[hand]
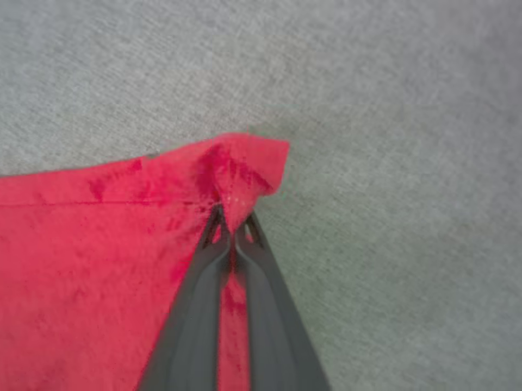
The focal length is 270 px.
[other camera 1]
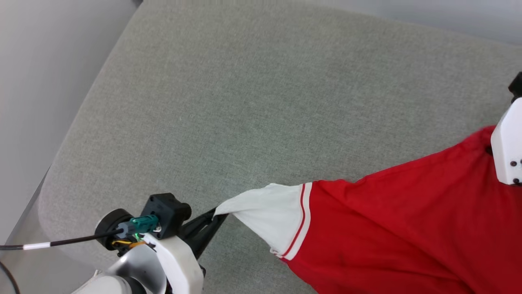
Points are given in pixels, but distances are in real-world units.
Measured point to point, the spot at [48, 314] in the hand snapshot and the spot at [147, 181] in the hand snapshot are 0.08 m apart.
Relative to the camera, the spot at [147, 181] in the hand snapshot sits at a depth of 0.11 m.
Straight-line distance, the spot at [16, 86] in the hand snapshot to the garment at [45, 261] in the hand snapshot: 0.08 m.
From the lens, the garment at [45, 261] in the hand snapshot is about 0.11 m away.
